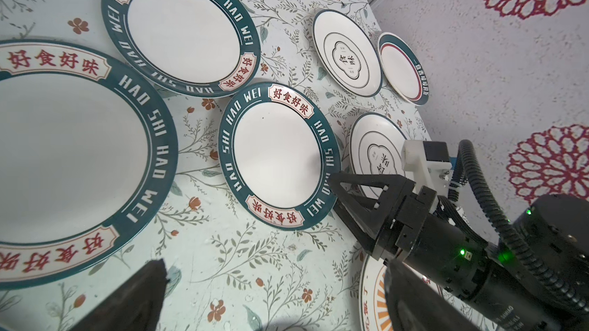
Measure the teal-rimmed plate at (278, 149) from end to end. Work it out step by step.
Actual size ≈ 17.8 cm
Edge pixels: (245, 88), (314, 225)
Apparent size = √((314 - 245)² + (225 - 88)²) = 153 px
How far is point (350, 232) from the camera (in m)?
0.325
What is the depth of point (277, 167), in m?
0.298
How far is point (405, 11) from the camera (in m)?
0.594
